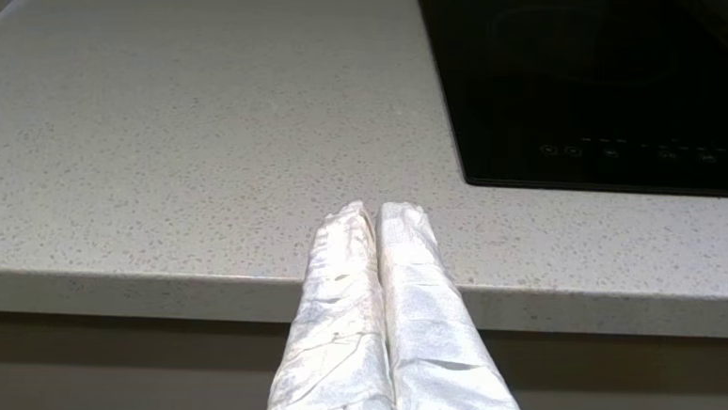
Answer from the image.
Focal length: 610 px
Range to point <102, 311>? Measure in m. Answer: 0.393m
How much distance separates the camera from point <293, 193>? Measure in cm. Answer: 45.4cm
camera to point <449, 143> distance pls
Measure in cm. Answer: 52.2cm
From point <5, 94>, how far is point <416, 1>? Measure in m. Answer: 0.467m
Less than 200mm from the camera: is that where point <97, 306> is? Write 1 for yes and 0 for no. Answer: 0
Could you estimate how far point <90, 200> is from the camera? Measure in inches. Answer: 16.9in
